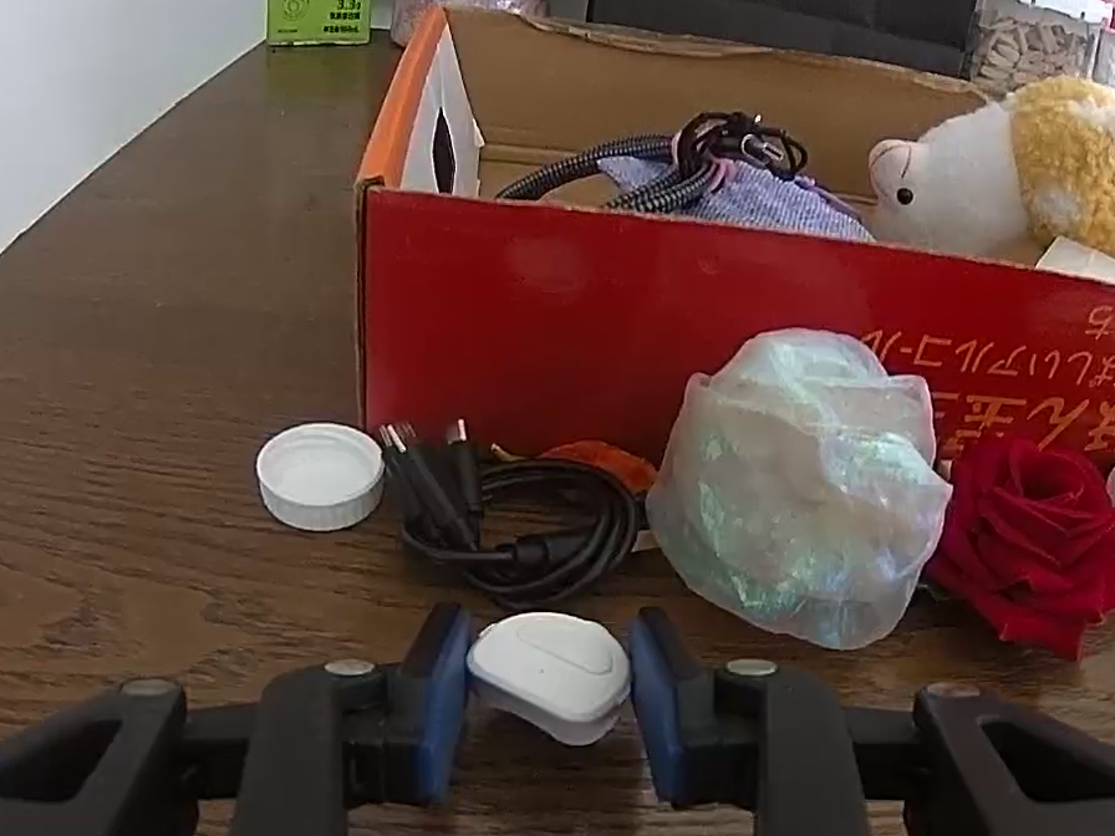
Input: Which side edge of the image does the yellow-white plush toy manage to be nearer to than the white cap located at x=315, y=473, left or right?
Output: right
Input: If motion from the yellow-white plush toy's position to the white cap located at x=315, y=473's position continued one more equal step, would it end up to the left or right of the white cap located at x=315, y=473?
Output: left
Input: After turning the picture upside down, would the white cap located at x=315, y=473 end up nearer the bottom edge than the yellow-white plush toy?
Output: no
Input: With a dark bar growing down from the image's top, would the white cap located at x=315, y=473 stay uncovered longer than the yellow-white plush toy?
Output: yes
